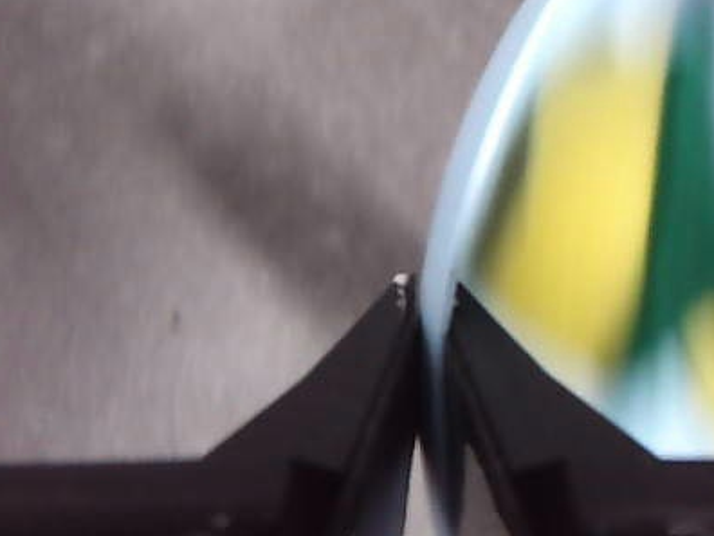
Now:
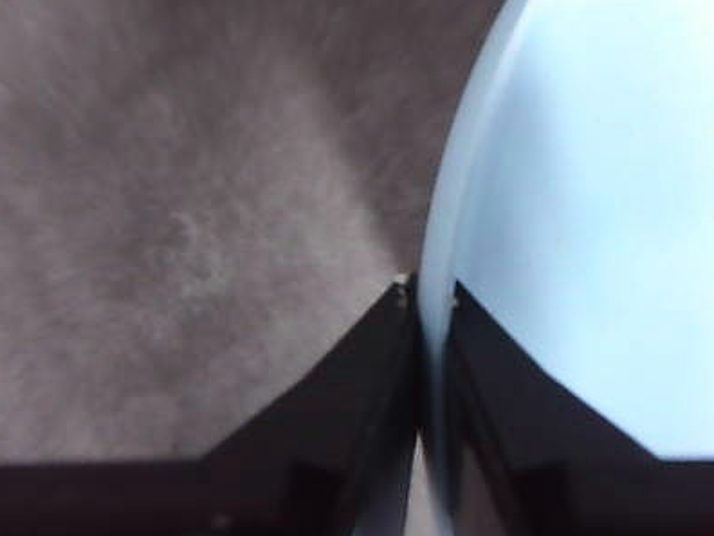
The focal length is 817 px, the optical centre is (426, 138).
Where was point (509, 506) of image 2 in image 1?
on the gripper
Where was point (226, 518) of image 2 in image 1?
on the gripper
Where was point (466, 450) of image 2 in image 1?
on the gripper
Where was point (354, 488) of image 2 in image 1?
on the gripper
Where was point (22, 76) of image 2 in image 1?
out of view
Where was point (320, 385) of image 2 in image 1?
on the gripper
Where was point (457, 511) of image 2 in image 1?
on the gripper
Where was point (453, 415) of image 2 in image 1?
on the gripper
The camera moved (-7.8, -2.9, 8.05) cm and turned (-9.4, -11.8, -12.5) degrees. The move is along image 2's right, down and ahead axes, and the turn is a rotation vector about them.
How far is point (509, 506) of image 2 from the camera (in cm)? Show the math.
In image 1: it moves with the camera, so can't triangulate
Estimated depth ≈ 7.5 cm
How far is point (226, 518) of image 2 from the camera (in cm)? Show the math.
In image 1: it moves with the camera, so can't triangulate
Estimated depth ≈ 5.3 cm
